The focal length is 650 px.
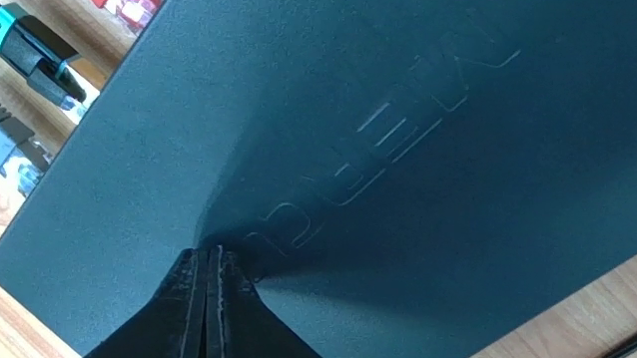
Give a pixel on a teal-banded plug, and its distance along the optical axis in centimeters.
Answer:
(31, 54), 14.5 centimeters

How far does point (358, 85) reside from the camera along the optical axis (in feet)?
0.414

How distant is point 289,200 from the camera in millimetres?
139

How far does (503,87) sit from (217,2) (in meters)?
0.055

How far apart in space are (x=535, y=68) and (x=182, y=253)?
78 mm

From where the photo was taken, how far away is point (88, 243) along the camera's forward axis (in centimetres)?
15.4

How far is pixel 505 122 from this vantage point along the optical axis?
12.5 centimetres

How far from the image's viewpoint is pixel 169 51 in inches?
5.12

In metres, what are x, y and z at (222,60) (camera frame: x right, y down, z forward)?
(-0.020, -0.024, 0.129)

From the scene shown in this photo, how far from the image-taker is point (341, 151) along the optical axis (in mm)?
133

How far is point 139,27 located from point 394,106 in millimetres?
57

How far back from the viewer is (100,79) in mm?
150

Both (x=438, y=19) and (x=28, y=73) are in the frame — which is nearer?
(x=438, y=19)

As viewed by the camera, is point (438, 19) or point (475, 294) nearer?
point (438, 19)

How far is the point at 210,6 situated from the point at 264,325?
2.50 inches

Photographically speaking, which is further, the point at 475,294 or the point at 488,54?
the point at 475,294

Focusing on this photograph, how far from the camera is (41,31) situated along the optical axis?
14.7cm

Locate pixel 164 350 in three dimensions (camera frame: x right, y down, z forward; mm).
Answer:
(-21, 23, 85)
